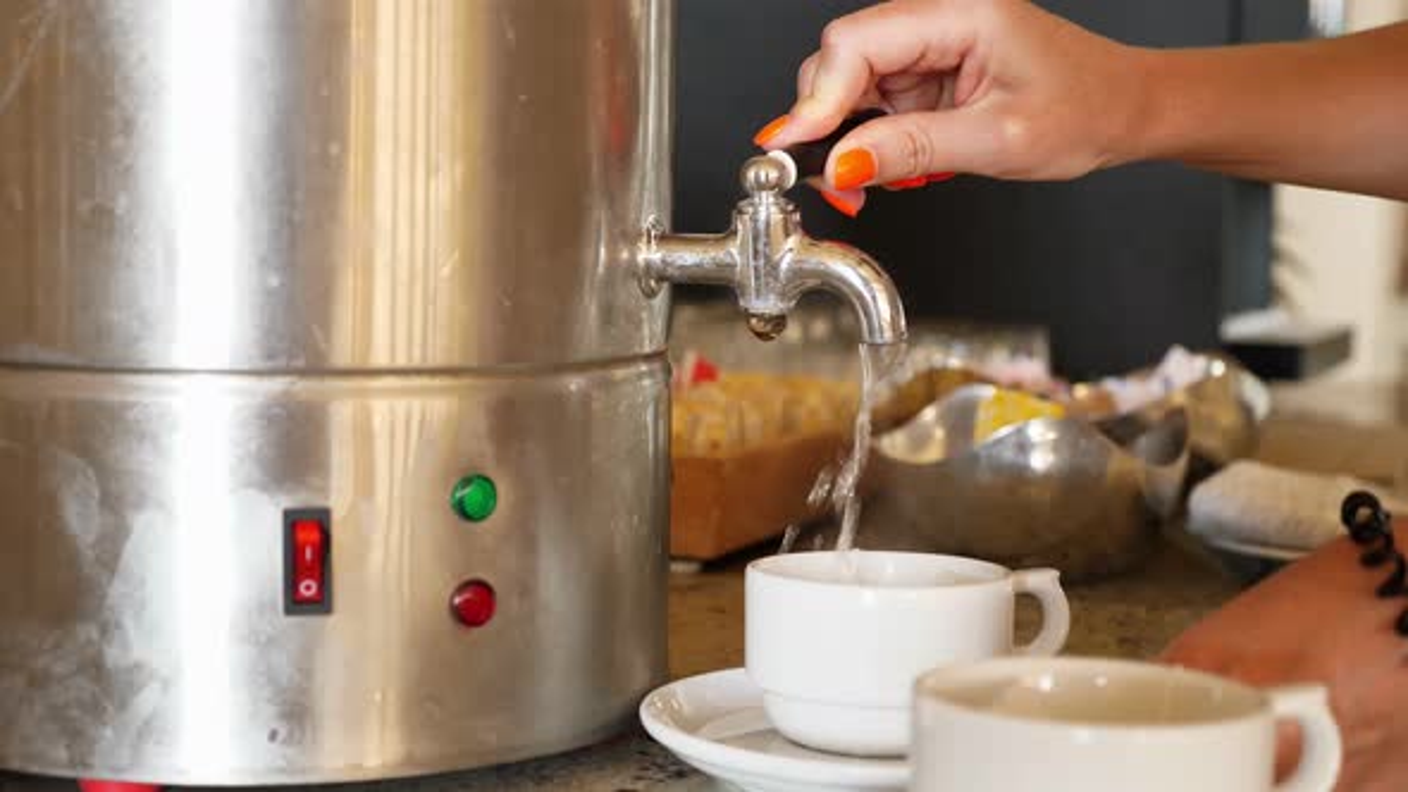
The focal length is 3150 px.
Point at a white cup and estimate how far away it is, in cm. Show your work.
Location: (877, 638)
Opposite edges: (748, 669), (1060, 592)
Apparent span = √((1060 - 748)² + (669 - 592)²) = 321 px
True span ≈ 10.6 cm
Distance = focal length · true span / apparent span = 3150 · 10.6 / 321 = 104.0 cm
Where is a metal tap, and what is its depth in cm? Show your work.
Location: (774, 261)
Opposite edges: (650, 225), (903, 306)
Apparent span = √((903 - 650)² + (306 - 225)²) = 266 px
True span ≈ 9.4 cm
Distance = focal length · true span / apparent span = 3150 · 9.4 / 266 = 111.3 cm
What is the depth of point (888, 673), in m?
1.031
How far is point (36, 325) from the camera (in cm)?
106.5
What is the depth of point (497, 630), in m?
1.103
